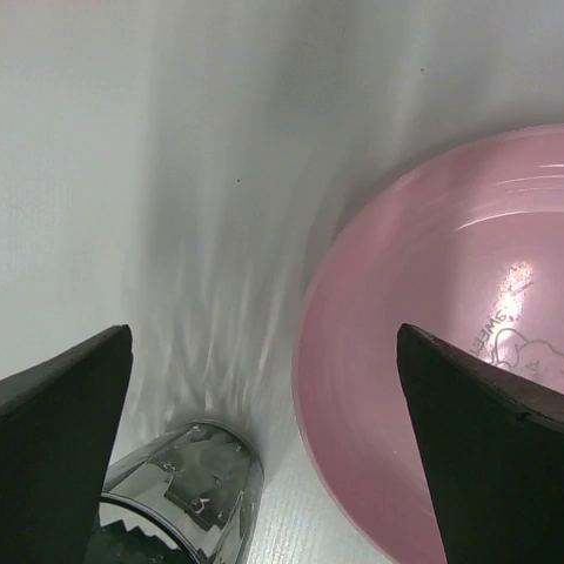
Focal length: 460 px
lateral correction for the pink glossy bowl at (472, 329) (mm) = right: 92
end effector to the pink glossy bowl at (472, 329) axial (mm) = 30
